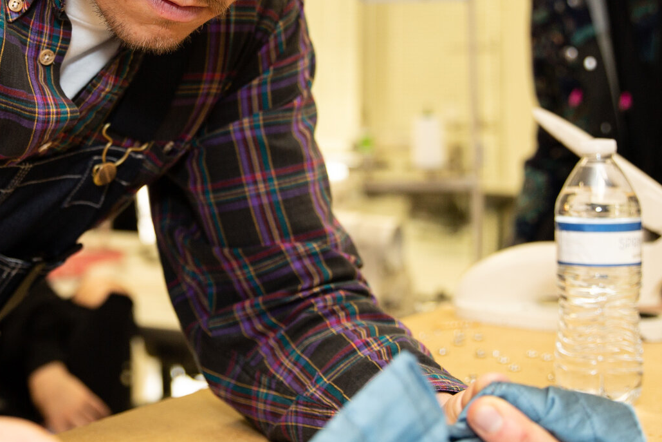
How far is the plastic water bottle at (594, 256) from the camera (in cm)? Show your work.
Opposite edges: (599, 139), (599, 394)
Physical size ≈ 29.3 cm
Apparent size = 394 - 139 = 255 px
Focal length ≈ 1130 px
Depth = focal length * physical size / apparent size = 1130 * 29.3 / 255 = 129.8 cm
